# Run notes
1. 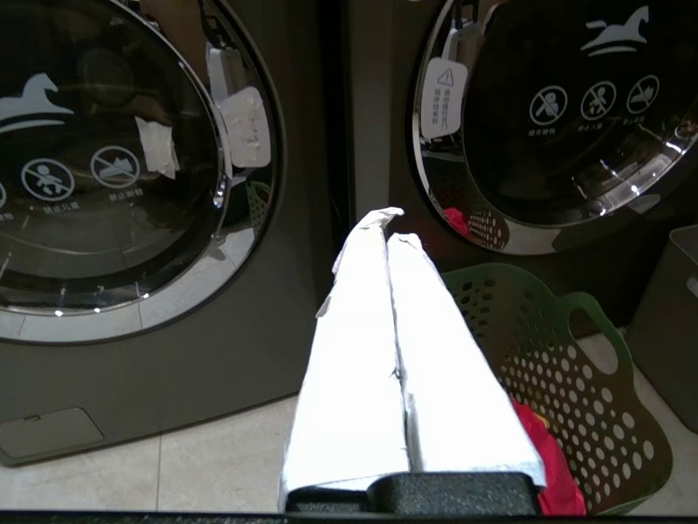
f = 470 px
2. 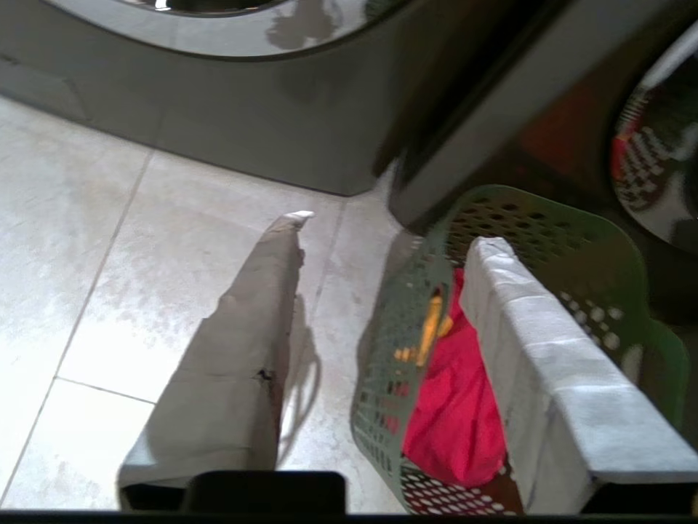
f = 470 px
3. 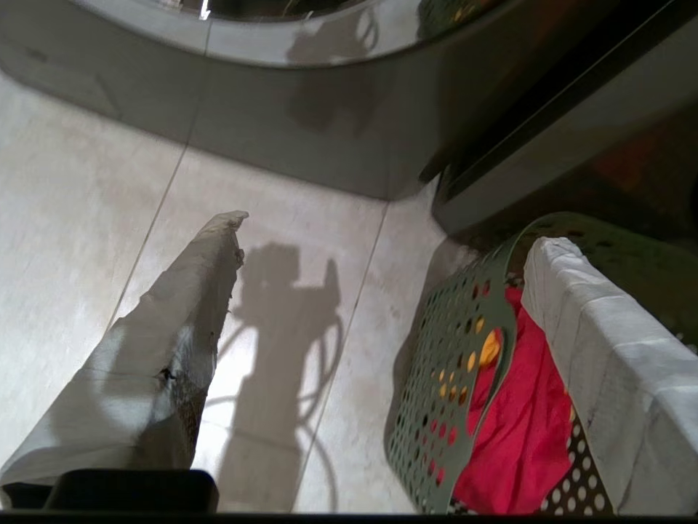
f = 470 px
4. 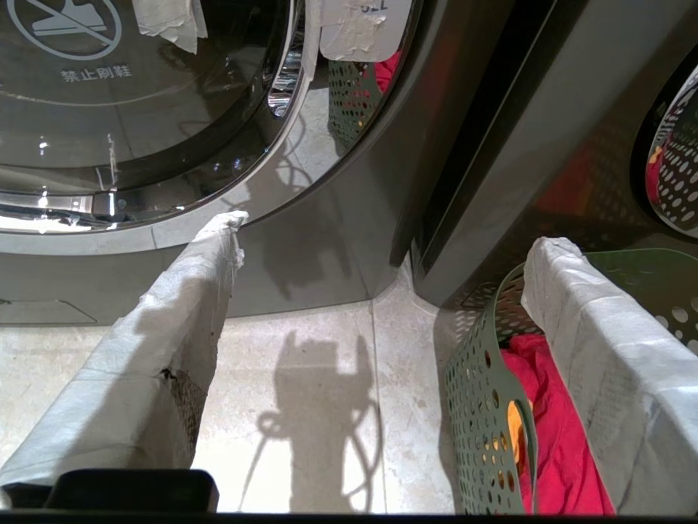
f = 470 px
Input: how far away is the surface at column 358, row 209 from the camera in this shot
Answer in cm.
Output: 49.4 cm
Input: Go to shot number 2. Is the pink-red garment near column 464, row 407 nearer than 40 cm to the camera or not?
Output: no
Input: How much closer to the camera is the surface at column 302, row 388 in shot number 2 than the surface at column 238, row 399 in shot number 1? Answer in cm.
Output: 14.6 cm
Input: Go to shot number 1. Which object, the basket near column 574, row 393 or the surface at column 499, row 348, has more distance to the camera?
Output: the surface at column 499, row 348
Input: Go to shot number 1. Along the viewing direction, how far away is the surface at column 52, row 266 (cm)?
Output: 64.2 cm
